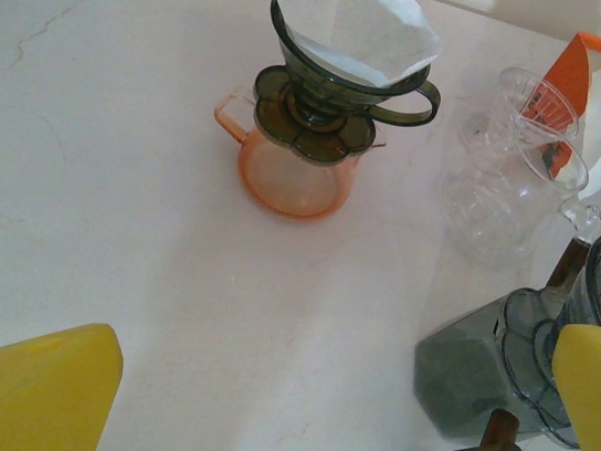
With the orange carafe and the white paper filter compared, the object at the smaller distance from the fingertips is the white paper filter.
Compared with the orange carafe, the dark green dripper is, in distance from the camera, closer.
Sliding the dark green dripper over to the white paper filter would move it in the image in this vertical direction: up.
